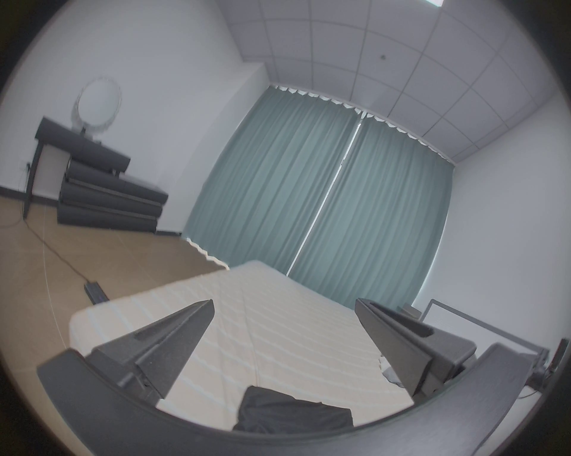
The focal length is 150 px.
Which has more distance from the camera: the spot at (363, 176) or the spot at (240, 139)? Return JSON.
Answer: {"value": "spot at (240, 139)"}
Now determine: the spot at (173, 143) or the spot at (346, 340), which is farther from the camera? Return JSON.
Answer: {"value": "spot at (173, 143)"}
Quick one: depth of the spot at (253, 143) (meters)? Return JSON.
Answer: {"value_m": 2.00}
